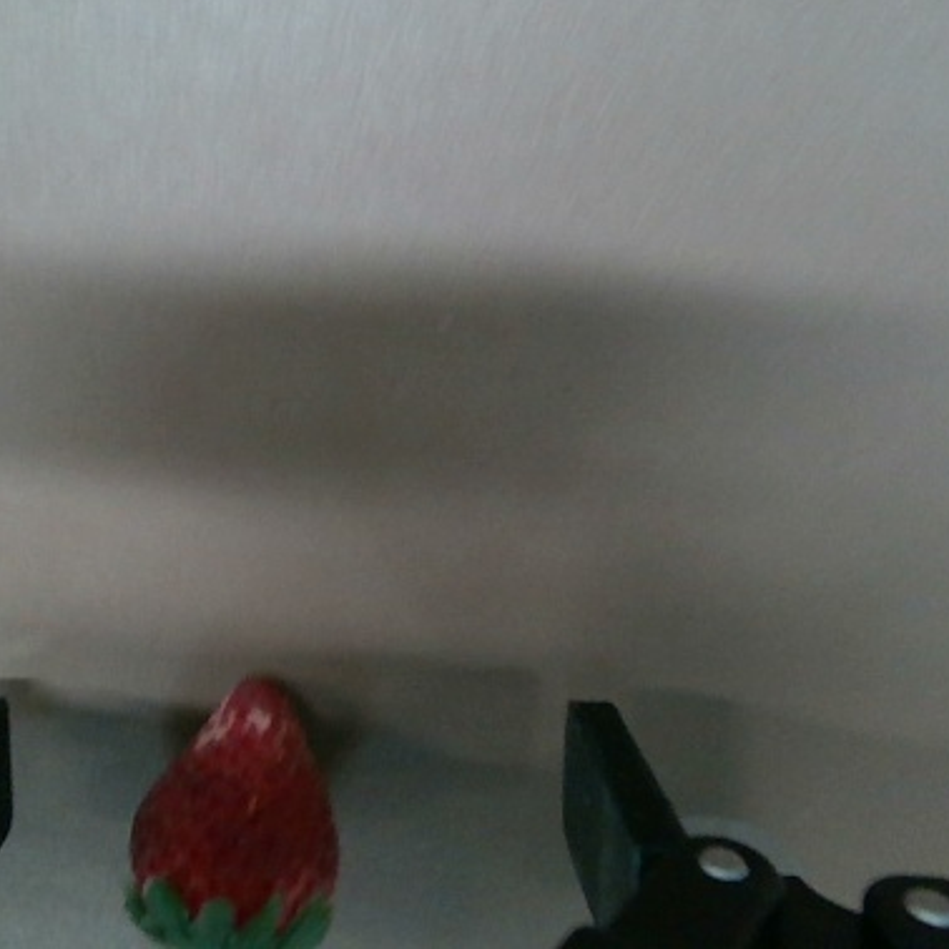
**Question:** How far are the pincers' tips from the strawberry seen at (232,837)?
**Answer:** 1.2 inches

